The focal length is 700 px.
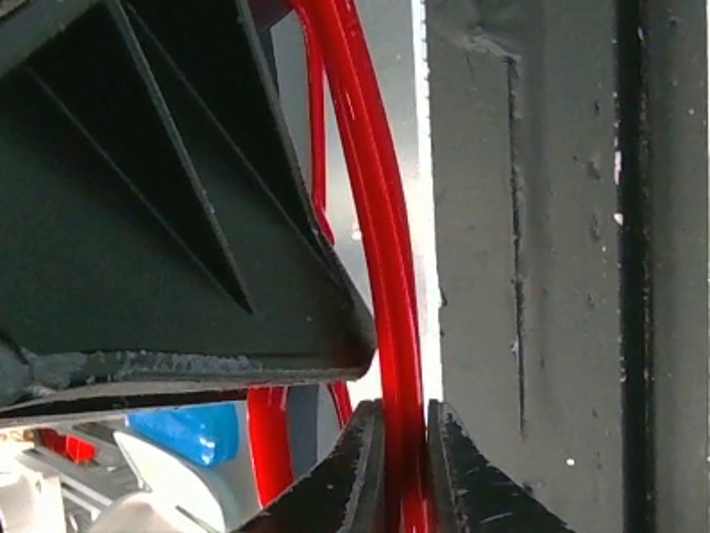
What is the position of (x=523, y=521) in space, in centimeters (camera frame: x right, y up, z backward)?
(2.0, -3.0, -7.9)

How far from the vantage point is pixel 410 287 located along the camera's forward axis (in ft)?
0.425

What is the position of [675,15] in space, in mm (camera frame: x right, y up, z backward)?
(140, 110, -304)

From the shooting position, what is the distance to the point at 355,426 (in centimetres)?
12.2

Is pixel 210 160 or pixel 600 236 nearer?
pixel 210 160

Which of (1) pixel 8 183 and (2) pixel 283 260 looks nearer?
(1) pixel 8 183

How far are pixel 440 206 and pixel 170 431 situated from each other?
1.127 feet

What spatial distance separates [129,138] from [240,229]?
0.090 ft

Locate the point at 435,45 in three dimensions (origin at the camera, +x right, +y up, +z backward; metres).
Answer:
(0.047, 0.125, -0.408)

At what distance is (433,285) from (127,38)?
1.119 feet

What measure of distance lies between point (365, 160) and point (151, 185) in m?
0.039

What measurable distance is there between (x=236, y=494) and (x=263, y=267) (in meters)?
0.533

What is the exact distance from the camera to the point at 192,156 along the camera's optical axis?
0.377ft

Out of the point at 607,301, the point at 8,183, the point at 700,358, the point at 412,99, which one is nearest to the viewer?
the point at 8,183

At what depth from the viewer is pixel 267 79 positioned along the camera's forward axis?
0.121 m

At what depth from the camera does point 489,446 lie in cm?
39.5

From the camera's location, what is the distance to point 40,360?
0.279ft

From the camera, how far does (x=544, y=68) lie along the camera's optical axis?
0.356 m

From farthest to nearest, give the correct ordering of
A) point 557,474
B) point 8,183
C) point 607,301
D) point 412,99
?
point 412,99
point 557,474
point 607,301
point 8,183

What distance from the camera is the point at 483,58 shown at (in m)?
0.383

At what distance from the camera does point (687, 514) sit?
30.8 centimetres

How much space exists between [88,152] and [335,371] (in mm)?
64

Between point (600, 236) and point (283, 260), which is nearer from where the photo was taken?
point (283, 260)
